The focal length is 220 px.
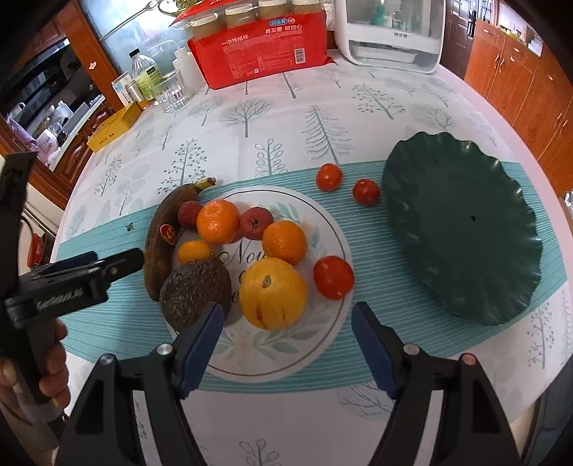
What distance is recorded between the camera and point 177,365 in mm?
62

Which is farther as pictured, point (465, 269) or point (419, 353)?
point (465, 269)

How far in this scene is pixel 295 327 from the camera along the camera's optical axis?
0.18 metres

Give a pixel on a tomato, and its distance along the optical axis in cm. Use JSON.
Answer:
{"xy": [333, 277], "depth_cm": 16.8}

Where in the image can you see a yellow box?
(114, 125)

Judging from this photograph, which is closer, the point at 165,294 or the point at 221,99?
the point at 165,294

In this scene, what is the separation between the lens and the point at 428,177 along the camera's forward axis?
0.20m

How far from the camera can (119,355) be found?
0.19 meters

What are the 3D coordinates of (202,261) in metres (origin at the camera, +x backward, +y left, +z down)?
(-0.173, 0.071, 0.012)

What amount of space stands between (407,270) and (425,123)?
0.25 meters

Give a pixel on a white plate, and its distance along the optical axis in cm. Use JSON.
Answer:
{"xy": [322, 229], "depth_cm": 21.2}

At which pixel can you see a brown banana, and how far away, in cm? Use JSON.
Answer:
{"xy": [161, 236], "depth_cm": 20.7}

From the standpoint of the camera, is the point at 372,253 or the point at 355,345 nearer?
the point at 355,345

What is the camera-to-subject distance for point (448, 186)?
198 millimetres

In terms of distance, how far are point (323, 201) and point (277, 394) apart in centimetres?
19.2

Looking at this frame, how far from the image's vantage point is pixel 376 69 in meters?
0.35

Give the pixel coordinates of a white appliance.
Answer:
[390, 32]

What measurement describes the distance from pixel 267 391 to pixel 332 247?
145 mm

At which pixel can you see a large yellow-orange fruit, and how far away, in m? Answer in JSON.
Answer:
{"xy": [273, 293], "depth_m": 0.145}

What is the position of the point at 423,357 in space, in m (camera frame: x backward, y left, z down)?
(-0.063, -0.051, 0.042)

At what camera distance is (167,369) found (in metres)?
0.06

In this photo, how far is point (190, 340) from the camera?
0.08 m

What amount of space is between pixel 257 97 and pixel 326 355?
41.8cm
